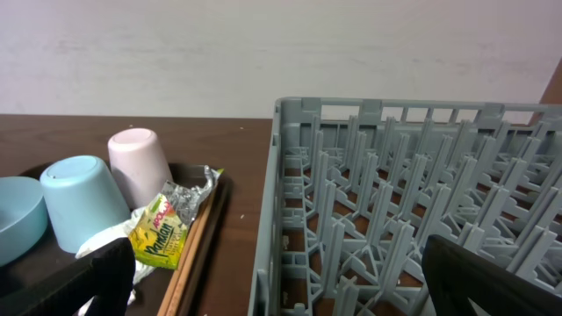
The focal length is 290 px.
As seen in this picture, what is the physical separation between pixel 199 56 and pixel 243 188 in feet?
0.988

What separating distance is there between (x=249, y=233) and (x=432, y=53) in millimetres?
484

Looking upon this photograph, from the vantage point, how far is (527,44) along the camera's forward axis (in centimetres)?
53.0

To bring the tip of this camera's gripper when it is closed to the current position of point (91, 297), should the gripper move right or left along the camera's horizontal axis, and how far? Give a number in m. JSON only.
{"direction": "left", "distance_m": 0.050}

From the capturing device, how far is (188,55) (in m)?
0.553

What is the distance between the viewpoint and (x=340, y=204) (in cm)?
36.1

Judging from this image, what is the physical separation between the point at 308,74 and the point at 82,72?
456mm

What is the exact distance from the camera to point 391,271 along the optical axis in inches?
9.19

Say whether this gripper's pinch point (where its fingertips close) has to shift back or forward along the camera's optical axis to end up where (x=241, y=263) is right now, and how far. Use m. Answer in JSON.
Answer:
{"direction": "forward", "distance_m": 0.198}

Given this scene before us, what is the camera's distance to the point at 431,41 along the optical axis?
0.531m

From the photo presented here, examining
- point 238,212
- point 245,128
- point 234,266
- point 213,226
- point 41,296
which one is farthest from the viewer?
point 245,128

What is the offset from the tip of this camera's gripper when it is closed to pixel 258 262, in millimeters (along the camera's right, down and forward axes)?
(-12, 30, 78)

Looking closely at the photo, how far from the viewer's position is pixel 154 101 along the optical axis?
1.968 ft

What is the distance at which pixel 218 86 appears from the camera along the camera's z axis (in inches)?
22.89

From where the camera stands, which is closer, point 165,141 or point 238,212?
point 238,212

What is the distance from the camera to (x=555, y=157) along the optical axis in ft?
1.312

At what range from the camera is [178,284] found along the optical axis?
26.0 centimetres

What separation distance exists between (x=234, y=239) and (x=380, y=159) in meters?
0.246

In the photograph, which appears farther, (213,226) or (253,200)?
(253,200)

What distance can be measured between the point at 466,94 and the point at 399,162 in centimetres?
33.3

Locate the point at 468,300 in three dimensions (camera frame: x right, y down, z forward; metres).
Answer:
(0.052, 0.039, 0.077)

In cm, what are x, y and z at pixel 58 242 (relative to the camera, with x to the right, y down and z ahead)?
(-24.1, 9.4, 30.9)

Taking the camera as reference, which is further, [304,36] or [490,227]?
[304,36]

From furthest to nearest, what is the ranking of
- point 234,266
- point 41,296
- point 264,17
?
1. point 264,17
2. point 234,266
3. point 41,296

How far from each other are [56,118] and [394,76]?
2.337 feet

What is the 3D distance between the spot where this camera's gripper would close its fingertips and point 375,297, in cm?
18.9

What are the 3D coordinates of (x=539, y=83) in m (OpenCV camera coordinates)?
(0.522, -0.146, 0.565)
